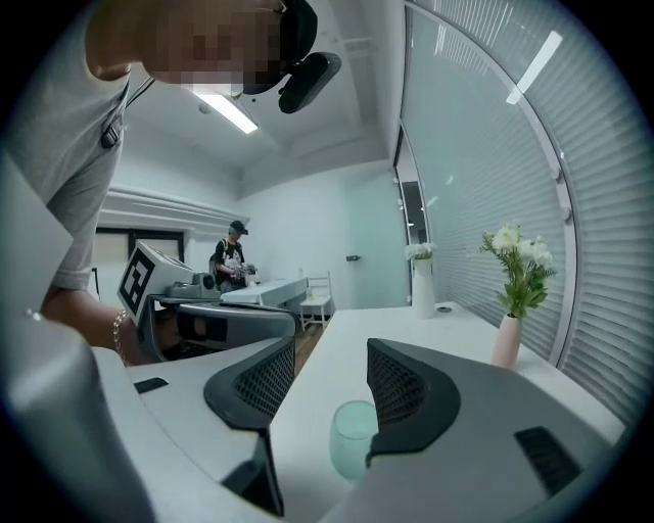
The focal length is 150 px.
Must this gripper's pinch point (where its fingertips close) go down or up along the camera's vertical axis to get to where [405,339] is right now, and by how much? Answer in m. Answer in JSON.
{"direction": "down", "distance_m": 0.199}

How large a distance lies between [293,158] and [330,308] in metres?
2.835

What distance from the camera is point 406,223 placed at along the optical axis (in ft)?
6.797

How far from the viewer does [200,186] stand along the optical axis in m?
2.167

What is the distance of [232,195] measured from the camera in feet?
9.382

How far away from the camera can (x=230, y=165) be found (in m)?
2.734

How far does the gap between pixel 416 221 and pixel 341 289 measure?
164.0cm

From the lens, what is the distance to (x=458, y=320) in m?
0.463

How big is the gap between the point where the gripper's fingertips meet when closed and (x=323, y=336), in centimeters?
49.8

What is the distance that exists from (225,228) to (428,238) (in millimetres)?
3450

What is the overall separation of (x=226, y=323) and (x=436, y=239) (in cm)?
131.2

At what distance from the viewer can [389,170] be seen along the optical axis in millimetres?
2116

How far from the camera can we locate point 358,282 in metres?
2.349

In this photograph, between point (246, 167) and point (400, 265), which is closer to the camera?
point (400, 265)

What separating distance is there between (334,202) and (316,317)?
1906 mm

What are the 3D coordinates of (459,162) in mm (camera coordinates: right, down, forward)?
(657, -495, 552)

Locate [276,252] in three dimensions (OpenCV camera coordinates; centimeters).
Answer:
(-93.6, -16.3, 272.1)

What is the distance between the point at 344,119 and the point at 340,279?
9.490 ft

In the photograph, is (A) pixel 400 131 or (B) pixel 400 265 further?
(B) pixel 400 265

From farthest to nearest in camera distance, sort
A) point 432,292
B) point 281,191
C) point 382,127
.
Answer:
1. point 281,191
2. point 382,127
3. point 432,292

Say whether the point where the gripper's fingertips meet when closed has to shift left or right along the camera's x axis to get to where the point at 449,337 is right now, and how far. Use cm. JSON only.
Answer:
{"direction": "right", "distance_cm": 38.6}

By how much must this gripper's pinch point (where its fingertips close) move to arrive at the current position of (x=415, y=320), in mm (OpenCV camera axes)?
(359, 182, 445)

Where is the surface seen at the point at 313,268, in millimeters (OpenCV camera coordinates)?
(-244, 106, 2544)

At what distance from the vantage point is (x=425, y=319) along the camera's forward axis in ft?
1.764

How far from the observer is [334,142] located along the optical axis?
236.6 centimetres

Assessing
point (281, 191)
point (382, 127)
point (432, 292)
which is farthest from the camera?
point (281, 191)

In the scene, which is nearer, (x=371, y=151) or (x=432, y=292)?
(x=432, y=292)
